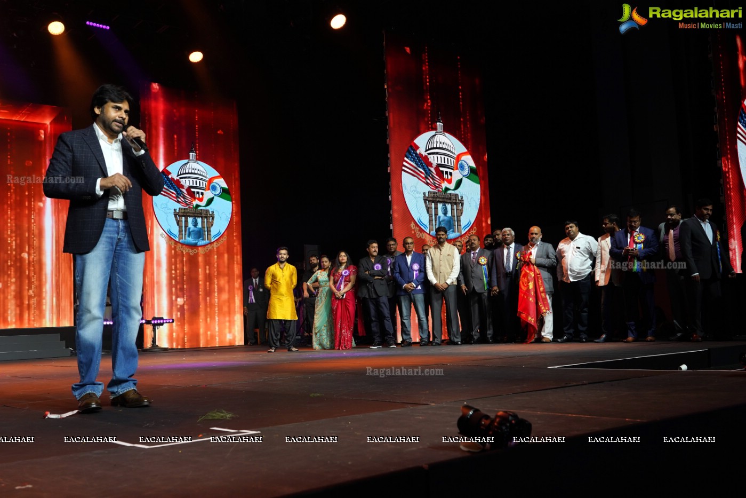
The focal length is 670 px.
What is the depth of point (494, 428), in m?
1.523
